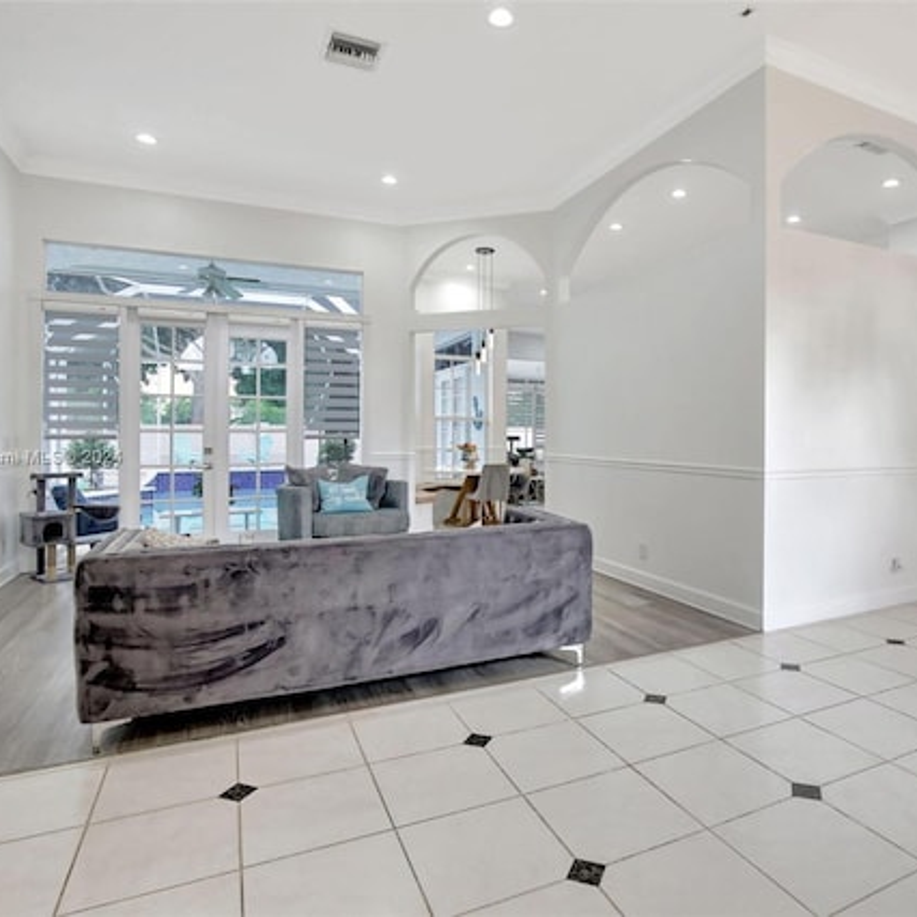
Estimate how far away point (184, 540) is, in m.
2.85
